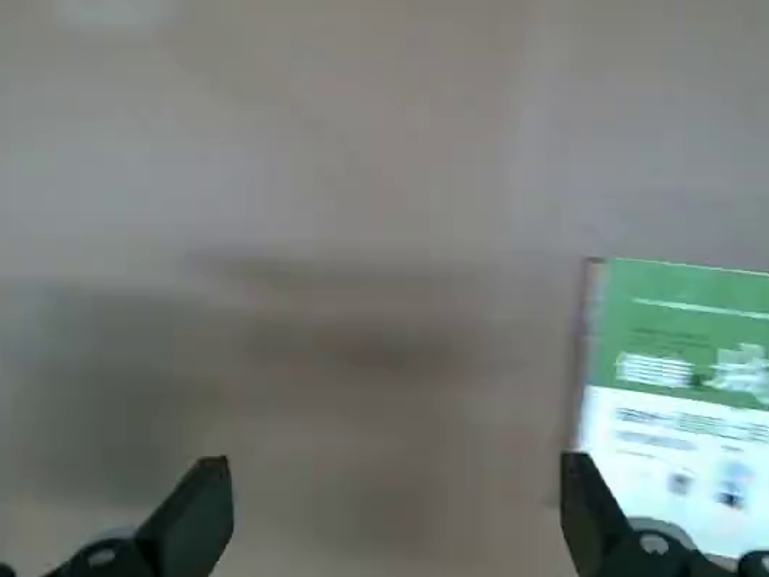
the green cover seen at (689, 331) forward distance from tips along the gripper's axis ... 0.312 m.
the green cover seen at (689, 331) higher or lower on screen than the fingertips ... Higher.
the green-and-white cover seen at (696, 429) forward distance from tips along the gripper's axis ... 0.305 m.
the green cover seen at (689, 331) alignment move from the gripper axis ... 0.223 m right / 0.041 m down.
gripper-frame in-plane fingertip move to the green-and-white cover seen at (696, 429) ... 0.231 m right / 0.124 m down.
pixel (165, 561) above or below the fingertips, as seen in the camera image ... Below.
